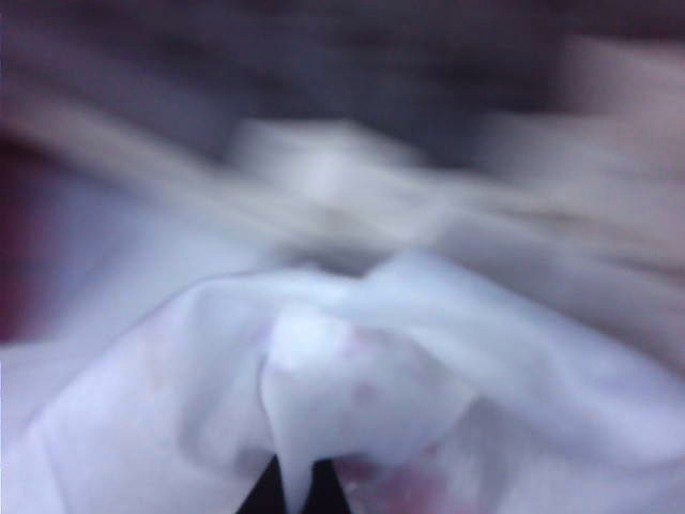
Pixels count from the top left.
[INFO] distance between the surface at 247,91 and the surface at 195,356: 73 millimetres
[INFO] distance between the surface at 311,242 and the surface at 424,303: 37 millimetres
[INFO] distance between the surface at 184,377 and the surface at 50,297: 50 millimetres
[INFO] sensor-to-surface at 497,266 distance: 125 millimetres
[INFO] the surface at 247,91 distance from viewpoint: 136 millimetres
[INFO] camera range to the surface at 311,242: 129 millimetres
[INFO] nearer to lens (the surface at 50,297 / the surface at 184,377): the surface at 184,377
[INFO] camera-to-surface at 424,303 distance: 108 millimetres
